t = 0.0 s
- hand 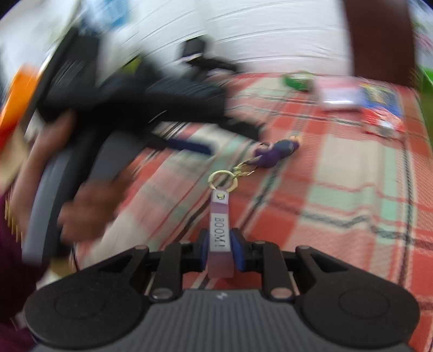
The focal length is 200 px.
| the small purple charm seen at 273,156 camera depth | 204 millimeters |
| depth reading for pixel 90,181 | 138 millimeters |
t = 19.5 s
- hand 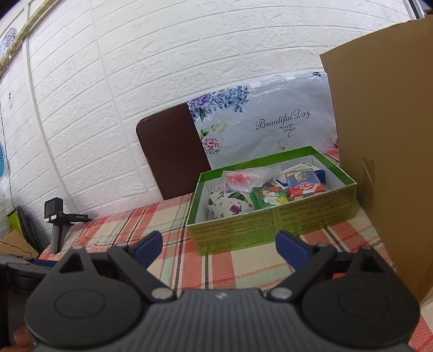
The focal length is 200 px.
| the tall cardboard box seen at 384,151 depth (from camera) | 189 millimeters |
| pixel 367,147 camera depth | 239 millimeters |
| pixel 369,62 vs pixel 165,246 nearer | Pixel 369,62 |
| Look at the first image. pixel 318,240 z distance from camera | 138 millimeters |
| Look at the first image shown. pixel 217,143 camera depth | 278 millimeters |
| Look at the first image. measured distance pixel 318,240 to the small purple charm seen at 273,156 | 100 millimeters |
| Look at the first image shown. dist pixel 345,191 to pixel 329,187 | 16 millimeters |
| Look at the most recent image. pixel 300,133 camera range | 546 millimeters |
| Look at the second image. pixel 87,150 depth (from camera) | 543 millimeters |
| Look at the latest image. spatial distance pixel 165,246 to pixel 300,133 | 468 millimeters |
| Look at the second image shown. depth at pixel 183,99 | 517 millimeters |
